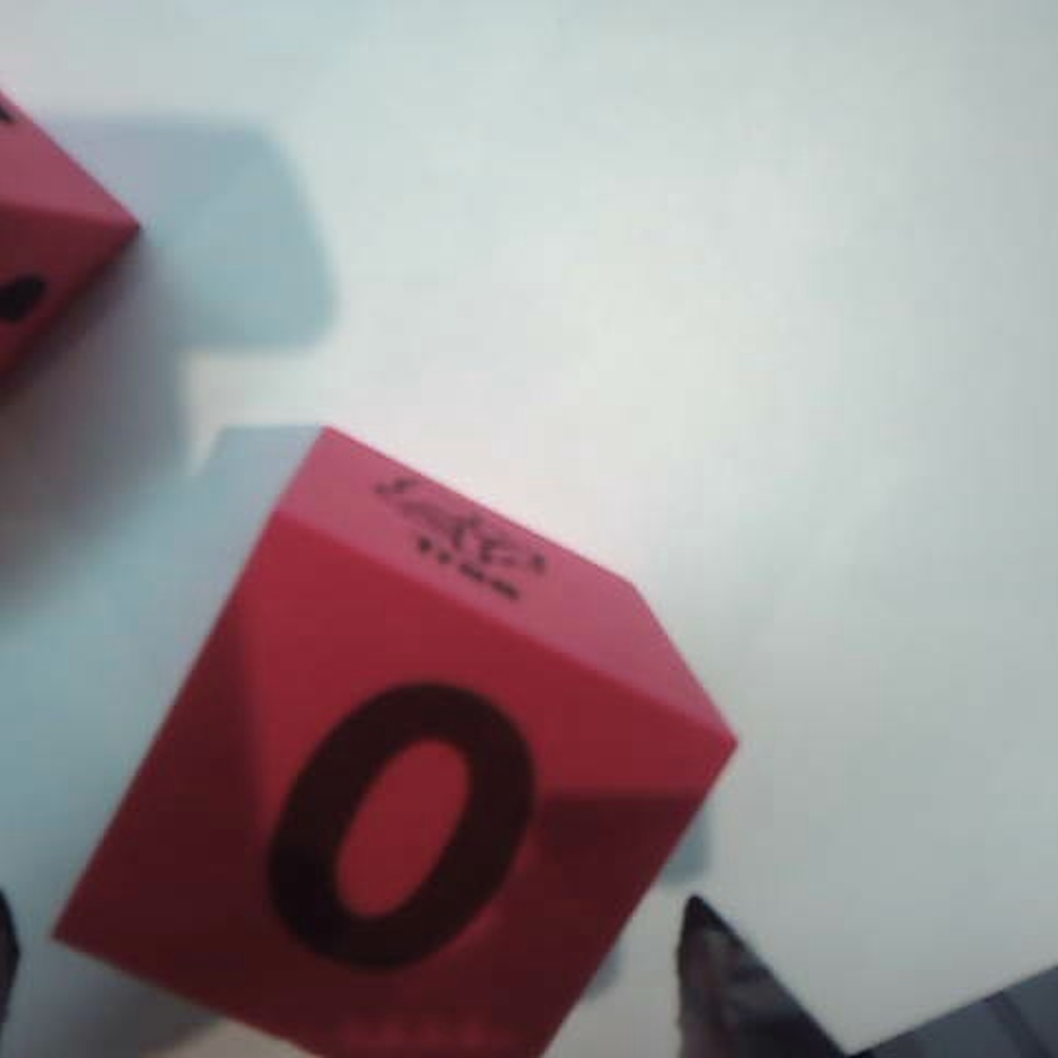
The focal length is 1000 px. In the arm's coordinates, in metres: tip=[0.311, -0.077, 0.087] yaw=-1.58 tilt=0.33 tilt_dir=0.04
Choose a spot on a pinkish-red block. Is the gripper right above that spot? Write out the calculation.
Pinkish-red block: pixel (402, 772)
Where the gripper would land: (347, 905)
Error right in the image ~ 0.005 m
Error up in the image ~ 0.015 m
Image right, in the arm's axes = (cos(yaw), sin(yaw)) = (cos(-1.58), sin(-1.58)) = (-0.009, -1.000)
Image up, in the arm's axes = (-sin(yaw), cos(yaw)) = (1.000, -0.009)
Move = error right * image right + error up * image up = 0.005 * (-0.009, -1.000) + 0.015 * (1.000, -0.009) = (0.015, -0.005) m
Target = tip + move = (0.311, -0.077) + (0.015, -0.005) = (0.326, -0.082) m
Length of the move = sqrt(0.015**2 + (-0.005)**2) = 0.016 m
Lined up (within 0.02 m)? 0.016 < 0.02, so yes
